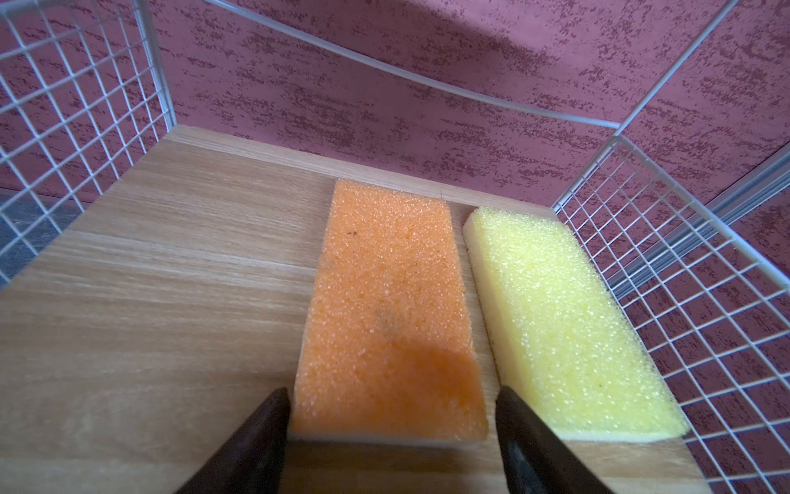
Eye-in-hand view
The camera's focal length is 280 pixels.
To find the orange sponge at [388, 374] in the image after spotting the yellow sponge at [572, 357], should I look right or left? left
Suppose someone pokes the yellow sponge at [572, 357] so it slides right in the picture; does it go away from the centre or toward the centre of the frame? away from the centre
